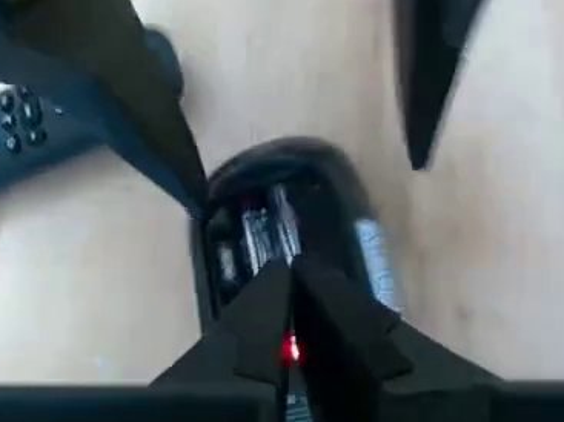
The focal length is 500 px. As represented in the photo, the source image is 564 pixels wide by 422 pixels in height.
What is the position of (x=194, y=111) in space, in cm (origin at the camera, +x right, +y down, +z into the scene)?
(-3.7, -4.1, 20.4)

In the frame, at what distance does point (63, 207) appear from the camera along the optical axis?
0.199 meters

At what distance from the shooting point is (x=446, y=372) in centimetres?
6.3

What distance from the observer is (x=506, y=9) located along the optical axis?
0.193 meters

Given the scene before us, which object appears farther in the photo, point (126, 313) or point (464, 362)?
point (126, 313)

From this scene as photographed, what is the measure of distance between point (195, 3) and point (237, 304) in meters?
0.182

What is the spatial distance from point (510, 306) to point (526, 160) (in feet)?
0.163

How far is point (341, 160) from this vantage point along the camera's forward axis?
0.506 feet

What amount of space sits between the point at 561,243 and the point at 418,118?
79mm

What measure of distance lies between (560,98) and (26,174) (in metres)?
0.204

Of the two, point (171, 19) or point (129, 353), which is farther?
point (171, 19)

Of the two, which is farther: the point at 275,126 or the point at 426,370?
the point at 275,126

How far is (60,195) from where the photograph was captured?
20.2cm

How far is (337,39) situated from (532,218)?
0.099m

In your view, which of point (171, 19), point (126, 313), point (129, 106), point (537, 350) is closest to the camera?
point (129, 106)

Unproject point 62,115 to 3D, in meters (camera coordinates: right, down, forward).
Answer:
(-0.088, -0.038, 0.192)

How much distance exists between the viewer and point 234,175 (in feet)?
0.505

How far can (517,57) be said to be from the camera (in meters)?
0.186

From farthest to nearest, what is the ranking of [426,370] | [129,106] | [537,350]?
1. [537,350]
2. [129,106]
3. [426,370]

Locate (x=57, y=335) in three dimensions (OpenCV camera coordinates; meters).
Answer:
(-0.085, 0.047, 0.182)

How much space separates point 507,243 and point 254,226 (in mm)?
83

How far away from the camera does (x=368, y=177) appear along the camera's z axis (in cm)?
18.1

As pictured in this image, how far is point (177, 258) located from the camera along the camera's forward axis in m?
0.184
